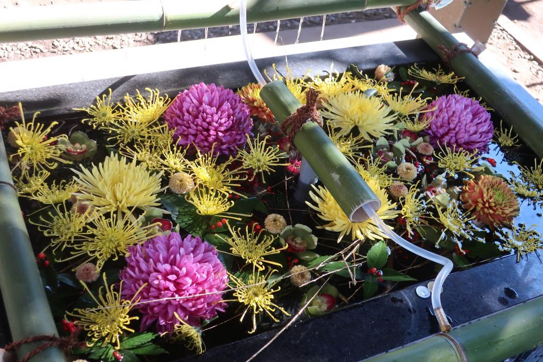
the yellow spider chrysanthemum at (x=107, y=239) depth (from camera) = 92.0 cm
the green bamboo pole at (x=323, y=156) depth estimate = 96.0 cm
which nearer the red rope knot at (x=303, y=115) vs the purple chrysanthemum at (x=175, y=280) = the purple chrysanthemum
the orange chrysanthemum at (x=490, y=201) distance from viewpoint = 105.0 cm
